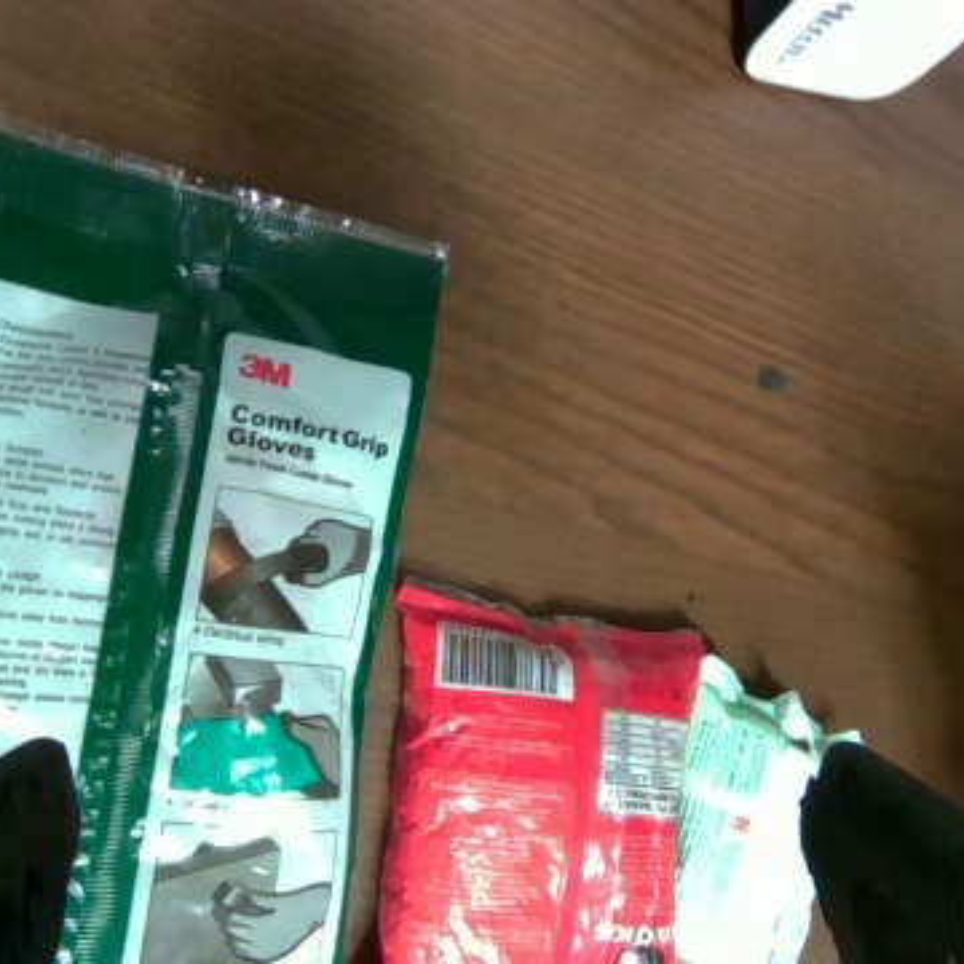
Input: I'm aiming for the green glove pack at (188, 346): left or right from here?
Output: left
Input: Tell me whether the jaws would still fall short of the green glove pack at (188, 346) once pushed 10 inches along their axis. Answer yes or no.
Output: No.
